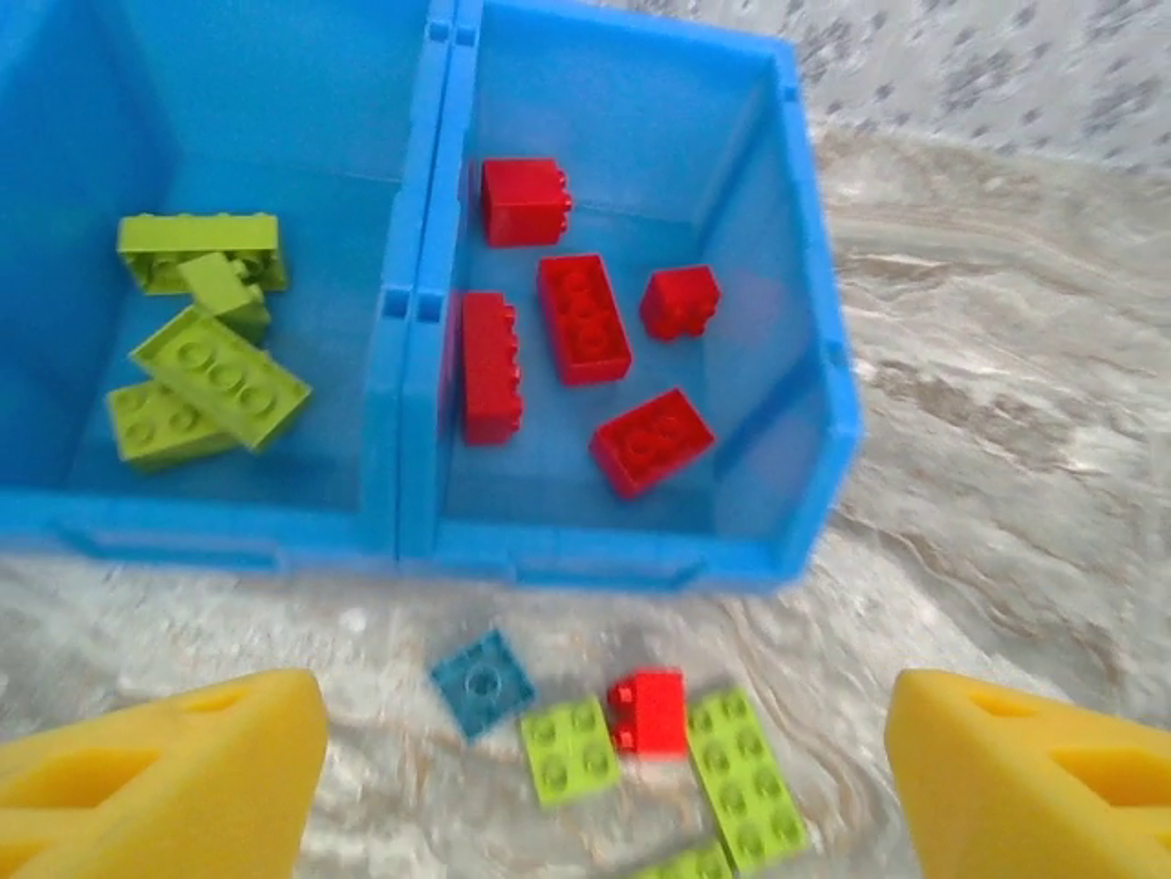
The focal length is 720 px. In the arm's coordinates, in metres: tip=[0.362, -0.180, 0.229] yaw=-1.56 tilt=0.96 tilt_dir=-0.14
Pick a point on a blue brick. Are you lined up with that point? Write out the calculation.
Blue brick: at (483, 682)
Where the gripper would land if lowered straight down: (489, 785)
Error right in the picture ≈ -0.006 m
Error up in the picture ≈ 0.035 m
Picture right, in the arm's axes = (cos(yaw), sin(yaw)) = (cos(-1.56), sin(-1.56)) = (0.011, -1.000)
Picture up, in the arm's axes = (-sin(yaw), cos(yaw)) = (1.000, 0.011)
Move = error right · picture right + error up · picture up = -0.006 · (0.011, -1.000) + 0.035 · (1.000, 0.011) = (0.035, 0.006) m
Goal = tip + move = (0.362, -0.180) + (0.035, 0.006) = (0.397, -0.174) m
Distance to move = √(0.035² + 0.006²) = 0.036 m
Lined up (within 0.02 m)? 0.036 ≥ 0.02, so no
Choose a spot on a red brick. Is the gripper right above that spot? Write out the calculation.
Red brick: at (646, 711)
Where the gripper would land if lowered straight down: (489, 785)
Error right in the picture ≈ 0.054 m
Error up in the picture ≈ 0.025 m
Picture right, in the arm's axes = (cos(yaw), sin(yaw)) = (cos(-1.56), sin(-1.56)) = (0.011, -1.000)
Picture up, in the arm's axes = (-sin(yaw), cos(yaw)) = (1.000, 0.011)
Move = error right · picture right + error up · picture up = 0.054 · (0.011, -1.000) + 0.025 · (1.000, 0.011) = (0.026, -0.054) m
Goal = tip + move = (0.362, -0.180) + (0.026, -0.054) = (0.388, -0.234) m
Distance to move = √(0.026² + (-0.054)²) = 0.060 m
Lined up (within 0.02 m)? 0.060 ≥ 0.02, so no
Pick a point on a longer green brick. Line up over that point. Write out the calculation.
Longer green brick: at (745, 773)
Where the gripper would land if lowered straight down: (489, 785)
Error right in the picture ≈ 0.101 m
Error up in the picture ≈ 0.006 m
Picture right, in the arm's axes = (cos(yaw), sin(yaw)) = (cos(-1.56), sin(-1.56)) = (0.011, -1.000)
Picture up, in the arm's axes = (-sin(yaw), cos(yaw)) = (1.000, 0.011)
Move = error right · picture right + error up · picture up = 0.101 · (0.011, -1.000) + 0.006 · (1.000, 0.011) = (0.007, -0.101) m
Goal = tip + move = (0.362, -0.180) + (0.007, -0.101) = (0.369, -0.281) m
Distance to move = √(0.007² + (-0.101)²) = 0.101 m
Lined up already (within 0.02 m)? 0.101 ≥ 0.02, so no
